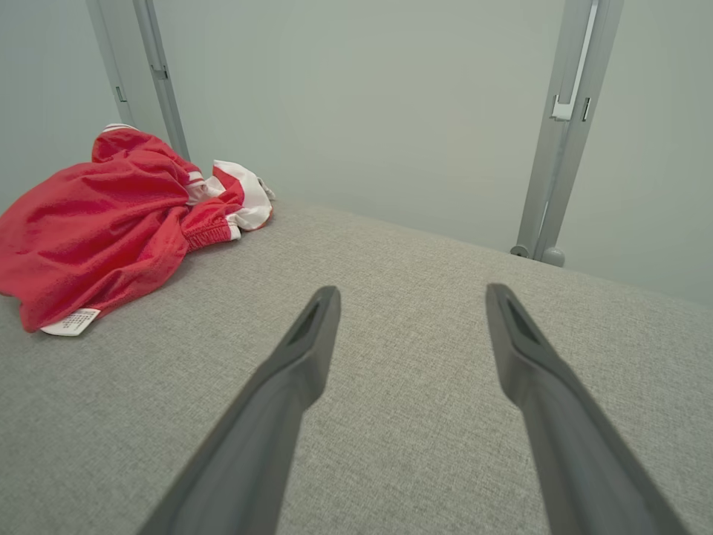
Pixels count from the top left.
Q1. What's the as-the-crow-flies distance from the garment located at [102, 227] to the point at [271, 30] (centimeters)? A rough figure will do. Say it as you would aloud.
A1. sixty-four centimetres

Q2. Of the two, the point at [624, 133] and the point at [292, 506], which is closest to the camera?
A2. the point at [292, 506]

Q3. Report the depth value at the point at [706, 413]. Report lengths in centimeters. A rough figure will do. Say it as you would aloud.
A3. twenty centimetres

